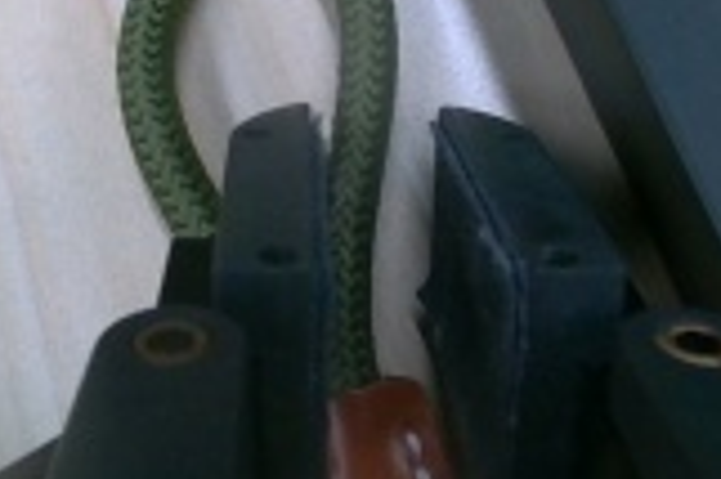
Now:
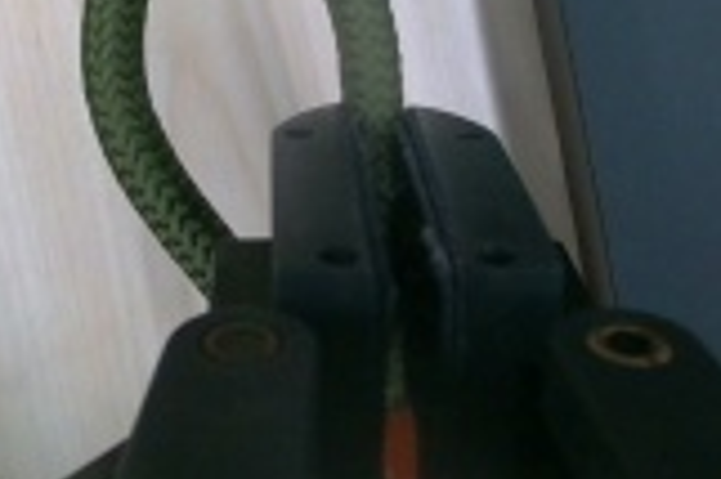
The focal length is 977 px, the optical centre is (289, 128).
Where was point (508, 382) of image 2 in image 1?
on the gripper
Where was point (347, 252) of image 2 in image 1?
on the gripper
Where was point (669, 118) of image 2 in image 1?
out of view
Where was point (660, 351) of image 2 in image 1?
on the gripper
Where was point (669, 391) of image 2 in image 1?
on the gripper
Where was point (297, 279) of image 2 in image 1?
on the gripper
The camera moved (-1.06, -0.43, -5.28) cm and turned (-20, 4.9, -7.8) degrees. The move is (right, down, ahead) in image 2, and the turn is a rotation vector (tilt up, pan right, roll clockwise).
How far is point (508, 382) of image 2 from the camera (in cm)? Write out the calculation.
Match in image 1: it moves with the camera, so can't triangulate
Depth ≈ 7.9 cm
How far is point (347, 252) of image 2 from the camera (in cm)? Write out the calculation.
Match in image 1: it moves with the camera, so can't triangulate
Depth ≈ 8.2 cm
